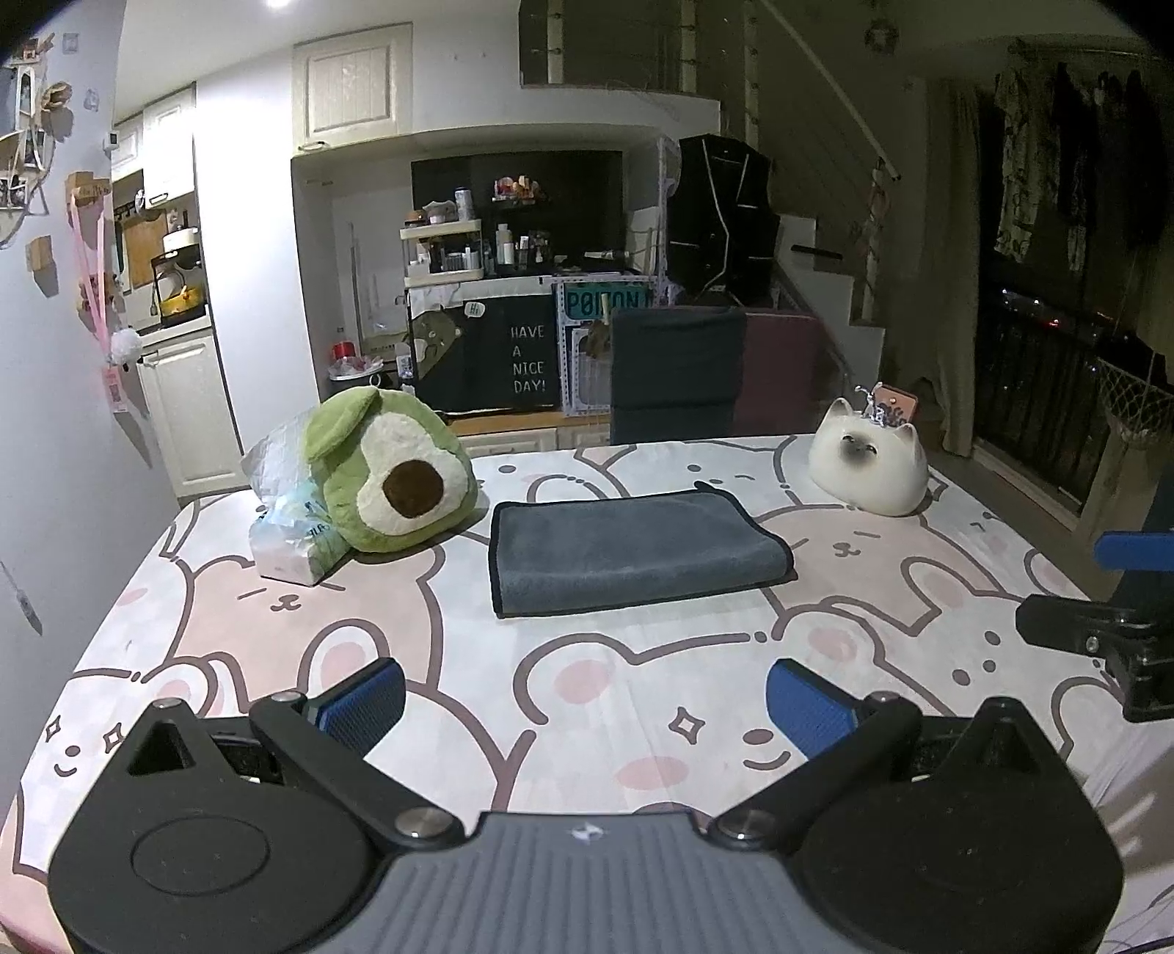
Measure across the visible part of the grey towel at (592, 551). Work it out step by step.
Physical size ≈ 29.7 cm
Opposite edges: (488, 563), (771, 533)
Size in pixels = √((771 − 488)² + (563 − 533)²) = 285 px
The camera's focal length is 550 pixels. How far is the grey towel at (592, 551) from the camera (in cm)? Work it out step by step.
Depth = focal length × physical size ÷ size in pixels = 550 × 29.7 ÷ 285 = 57.3 cm
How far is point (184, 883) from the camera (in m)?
0.04
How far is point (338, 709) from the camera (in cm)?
10.5
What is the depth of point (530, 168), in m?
2.04
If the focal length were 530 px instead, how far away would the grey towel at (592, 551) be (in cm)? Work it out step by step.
Depth = focal length × physical size ÷ size in pixels = 530 × 29.7 ÷ 285 = 55.2 cm
